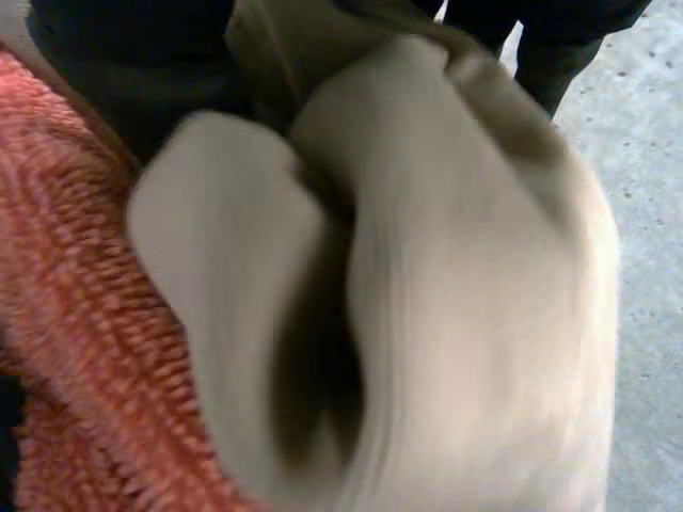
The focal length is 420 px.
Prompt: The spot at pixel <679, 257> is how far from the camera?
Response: I'd say 49.6cm.

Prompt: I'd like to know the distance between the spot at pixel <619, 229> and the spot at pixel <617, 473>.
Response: About 29.6cm apart.

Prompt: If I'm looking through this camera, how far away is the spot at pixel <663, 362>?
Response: Looks like 50.0cm.

